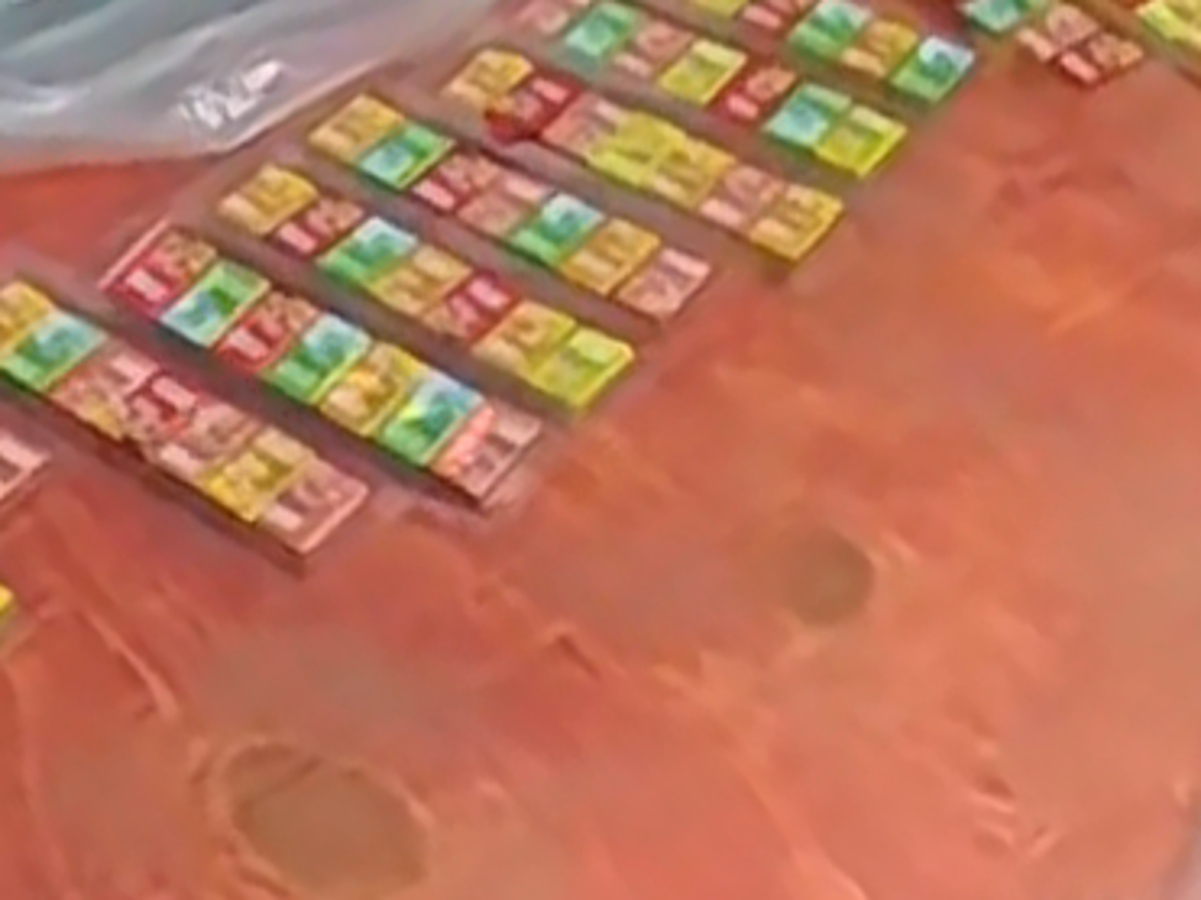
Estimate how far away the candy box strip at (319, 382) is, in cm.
57.1
